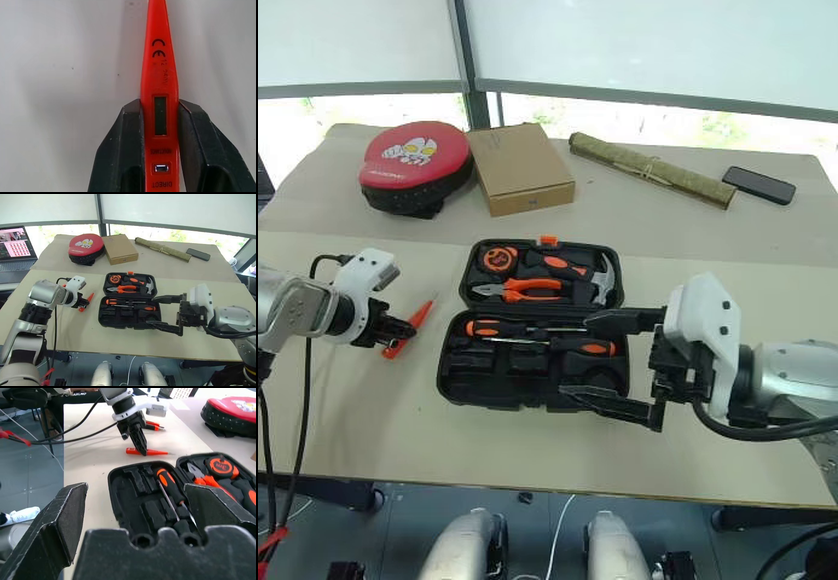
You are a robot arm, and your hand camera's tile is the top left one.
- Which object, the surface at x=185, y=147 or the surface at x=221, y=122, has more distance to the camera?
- I'd go with the surface at x=221, y=122.
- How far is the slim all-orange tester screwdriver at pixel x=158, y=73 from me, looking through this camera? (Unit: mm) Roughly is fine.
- Depth: 89 millimetres.
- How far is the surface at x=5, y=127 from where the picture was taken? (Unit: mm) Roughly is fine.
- Close to 103 millimetres.
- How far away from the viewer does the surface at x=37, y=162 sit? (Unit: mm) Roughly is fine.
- It's roughly 105 millimetres from the lens.
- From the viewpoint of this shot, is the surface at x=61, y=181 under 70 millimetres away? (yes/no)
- no
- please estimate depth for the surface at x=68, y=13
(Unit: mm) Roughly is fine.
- Approximately 99 millimetres.
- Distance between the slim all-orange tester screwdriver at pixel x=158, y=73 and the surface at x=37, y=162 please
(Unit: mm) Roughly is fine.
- Somewhere around 73 millimetres.
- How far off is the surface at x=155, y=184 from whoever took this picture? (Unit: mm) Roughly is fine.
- It's roughly 93 millimetres from the lens.
